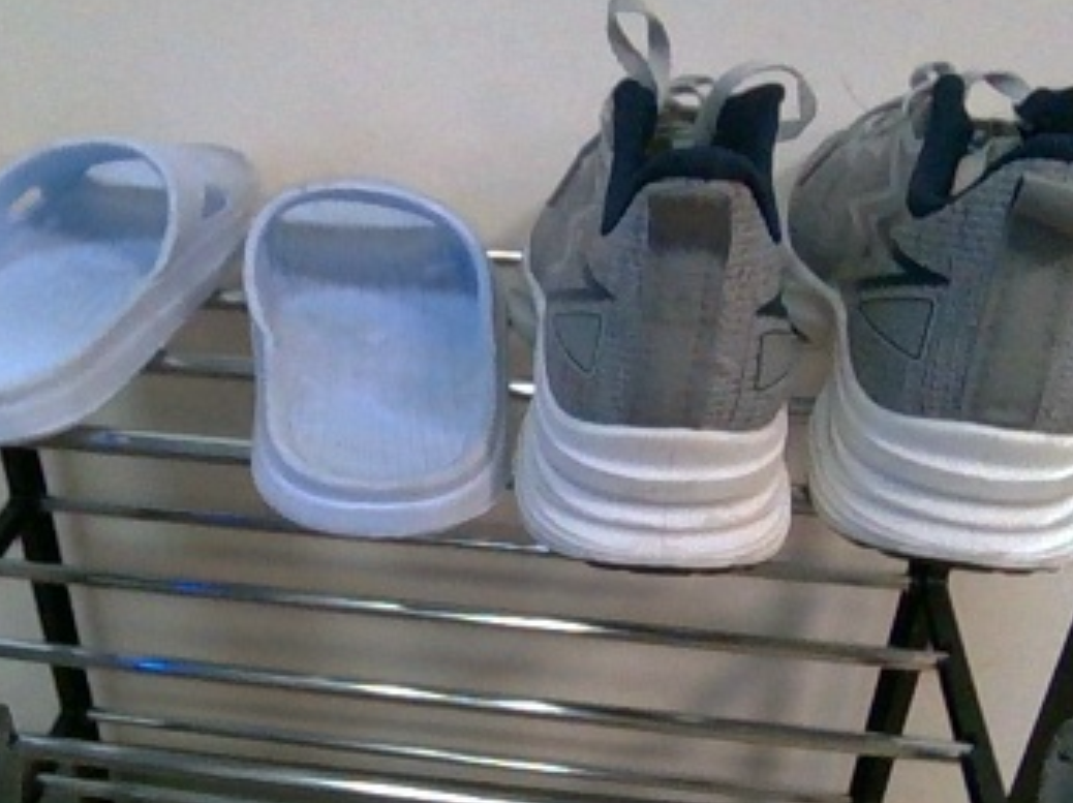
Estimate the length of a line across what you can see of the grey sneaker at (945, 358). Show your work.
Actual size ≈ 13.1 cm
Opposite edges: (933, 555), (963, 75)
Size in the image = √((963 - 933)² + (555 - 75)²) = 481 px
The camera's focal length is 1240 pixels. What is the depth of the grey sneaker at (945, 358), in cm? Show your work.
Depth = focal length × actual size / size in the image = 1240 × 13.1 / 481 = 33.8 cm
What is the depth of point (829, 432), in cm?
36.5
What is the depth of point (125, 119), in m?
0.556
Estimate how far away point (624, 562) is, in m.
0.353
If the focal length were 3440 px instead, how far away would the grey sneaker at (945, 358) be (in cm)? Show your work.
Depth = focal length × actual size / size in the image = 3440 × 13.1 / 481 = 93.7 cm
